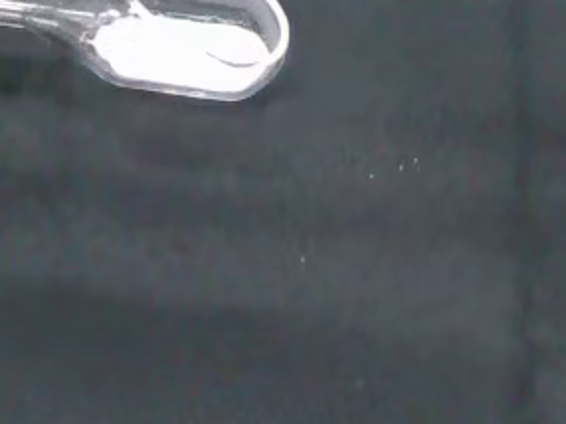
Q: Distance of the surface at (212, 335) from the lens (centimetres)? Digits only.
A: 29.4
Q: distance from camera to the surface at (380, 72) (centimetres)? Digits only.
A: 34.3
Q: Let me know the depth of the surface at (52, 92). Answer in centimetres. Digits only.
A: 33.3
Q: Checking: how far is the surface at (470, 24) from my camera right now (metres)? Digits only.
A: 0.355
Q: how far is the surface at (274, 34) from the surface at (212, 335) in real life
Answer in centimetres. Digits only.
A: 9.0
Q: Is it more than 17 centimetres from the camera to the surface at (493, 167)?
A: yes
